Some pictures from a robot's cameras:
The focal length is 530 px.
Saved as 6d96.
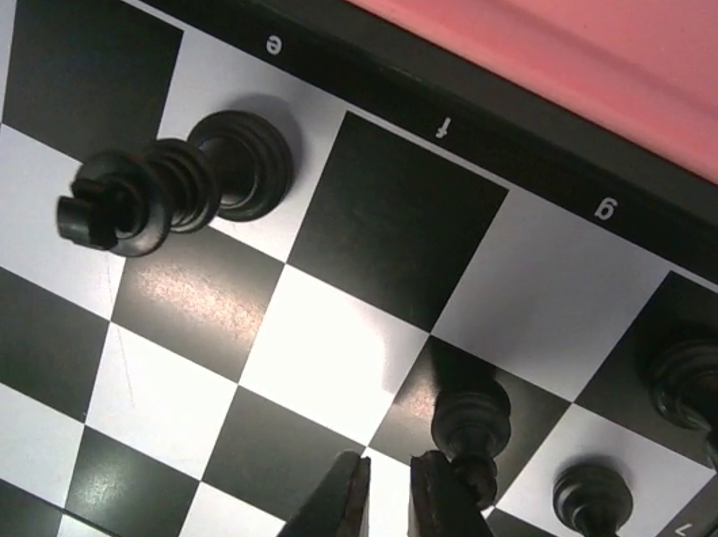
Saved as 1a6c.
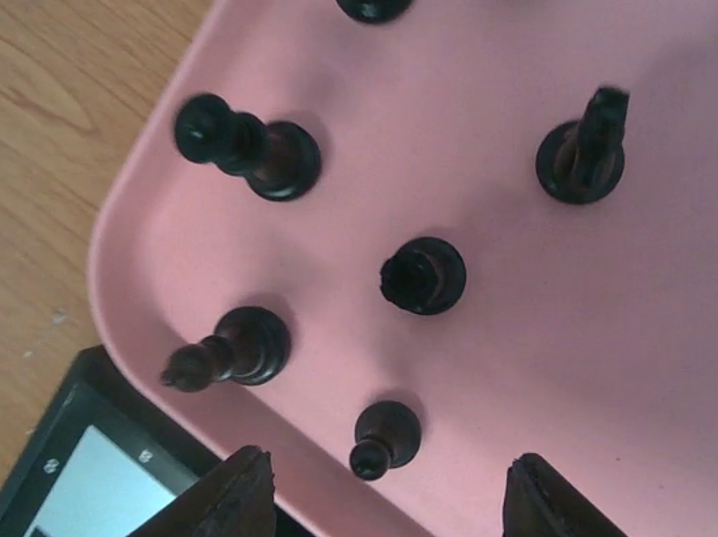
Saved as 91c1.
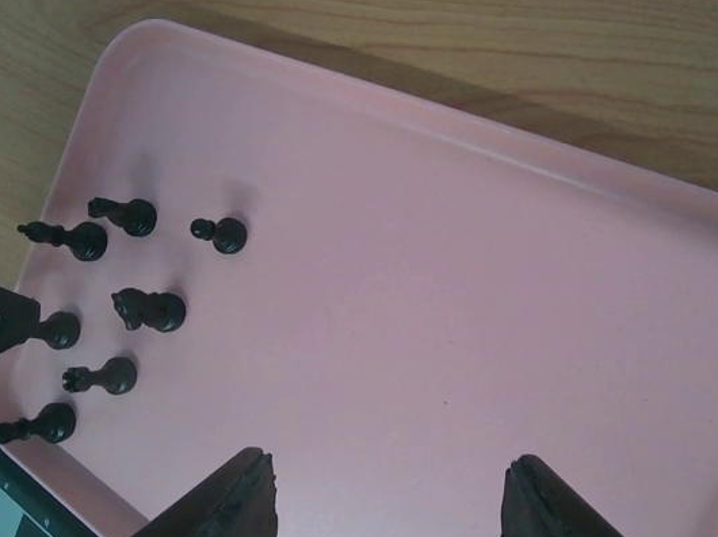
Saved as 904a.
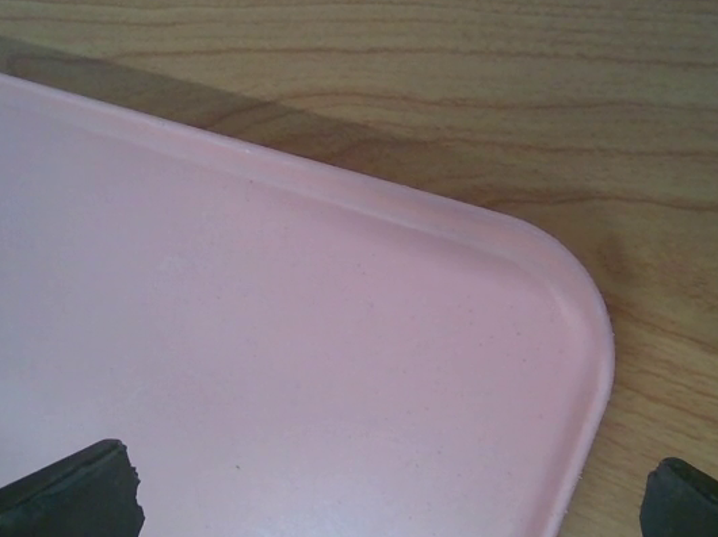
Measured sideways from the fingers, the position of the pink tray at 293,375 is 1.2 inches to the left.
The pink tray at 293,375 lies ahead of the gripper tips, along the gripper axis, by 2.4 inches.
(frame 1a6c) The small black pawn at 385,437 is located 0.8 inches from the end effector's fingertips.
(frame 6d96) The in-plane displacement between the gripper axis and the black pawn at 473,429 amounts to 0.6 inches to the right and 0.2 inches up.
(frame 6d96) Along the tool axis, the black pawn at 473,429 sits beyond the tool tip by 0.3 inches.
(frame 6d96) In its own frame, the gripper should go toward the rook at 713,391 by 2.1 inches to the right and 0.8 inches up.
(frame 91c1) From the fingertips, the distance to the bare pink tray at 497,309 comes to 4.0 inches.
